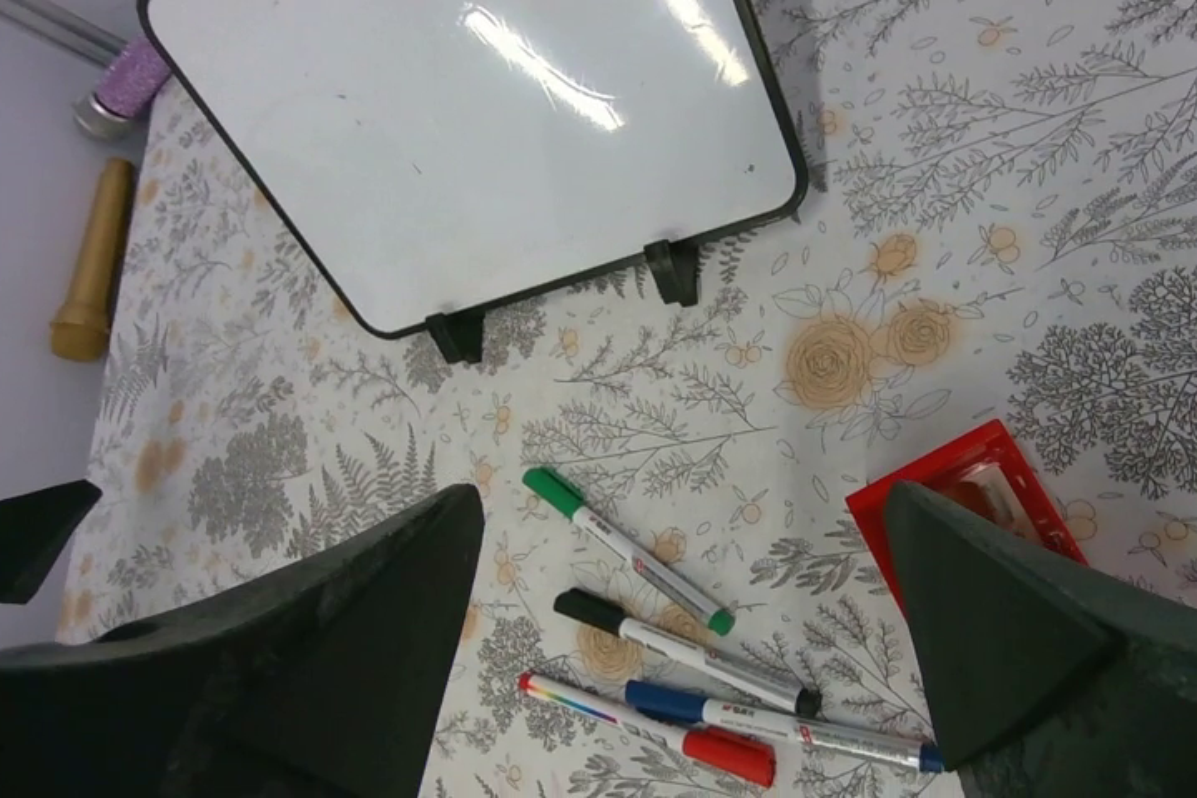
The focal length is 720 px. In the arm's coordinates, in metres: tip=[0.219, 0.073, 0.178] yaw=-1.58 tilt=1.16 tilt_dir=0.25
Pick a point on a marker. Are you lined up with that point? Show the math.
Marker: at (549, 486)
Going straight down, the gripper lands at: (898, 530)
Gap right in the picture ≈ -0.179 m
Gap up in the picture ≈ 0.026 m
Picture right, in the arm's axes = (cos(yaw), sin(yaw)) = (cos(-1.58), sin(-1.58)) = (-0.009, -1.000)
Picture up, in the arm's axes = (-sin(yaw), cos(yaw)) = (1.000, -0.009)
Move = gap right · picture right + gap up · picture up = -0.179 · (-0.009, -1.000) + 0.026 · (1.000, -0.009) = (0.028, 0.179) m
Goal = tip + move = (0.219, 0.073) + (0.028, 0.179) = (0.247, 0.252) m
Distance to move = √(0.028² + 0.179²) = 0.181 m
Lined up (within 0.02 m)? 0.181 ≥ 0.02, so no
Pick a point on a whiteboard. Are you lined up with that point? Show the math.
Whiteboard: at (481, 142)
Going straight down, the gripper lands at: (898, 530)
Gap right in the picture ≈ -0.170 m
Gap up in the picture ≈ 0.187 m
Picture right, in the arm's axes = (cos(yaw), sin(yaw)) = (cos(-1.58), sin(-1.58)) = (-0.009, -1.000)
Picture up, in the arm's axes = (-sin(yaw), cos(yaw)) = (1.000, -0.009)
Move = gap right · picture right + gap up · picture up = -0.170 · (-0.009, -1.000) + 0.187 · (1.000, -0.009) = (0.189, 0.168) m
Goal = tip + move = (0.219, 0.073) + (0.189, 0.168) = (0.408, 0.241) m
Distance to move = √(0.189² + 0.168²) = 0.253 m
Lined up (within 0.02 m)? 0.253 ≥ 0.02, so no
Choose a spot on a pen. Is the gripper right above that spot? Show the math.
Pen: at (677, 705)
Going straight down, the gripper lands at: (898, 530)
Gap right in the picture ≈ -0.100 m
Gap up in the picture ≈ -0.076 m
Picture right, in the arm's axes = (cos(yaw), sin(yaw)) = (cos(-1.58), sin(-1.58)) = (-0.009, -1.000)
Picture up, in the arm's axes = (-sin(yaw), cos(yaw)) = (1.000, -0.009)
Move = gap right · picture right + gap up · picture up = -0.100 · (-0.009, -1.000) + (-0.076) · (1.000, -0.009) = (-0.075, 0.101) m
Goal = tip + move = (0.219, 0.073) + (-0.075, 0.101) = (0.144, 0.174) m
Distance to move = √((-0.075)² + 0.101²) = 0.126 m
Lined up (within 0.02 m)? 0.126 ≥ 0.02, so no
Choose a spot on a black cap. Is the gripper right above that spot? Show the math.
Black cap: at (579, 605)
Going straight down, the gripper lands at: (898, 530)
Gap right in the picture ≈ -0.156 m
Gap up in the picture ≈ -0.034 m
Picture right, in the arm's axes = (cos(yaw), sin(yaw)) = (cos(-1.58), sin(-1.58)) = (-0.009, -1.000)
Picture up, in the arm's axes = (-sin(yaw), cos(yaw)) = (1.000, -0.009)
Move = gap right · picture right + gap up · picture up = -0.156 · (-0.009, -1.000) + (-0.034) · (1.000, -0.009) = (-0.033, 0.156) m
Goal = tip + move = (0.219, 0.073) + (-0.033, 0.156) = (0.186, 0.229) m
Distance to move = √((-0.033)² + 0.156²) = 0.159 m
Lined up (within 0.02 m)? 0.159 ≥ 0.02, so no
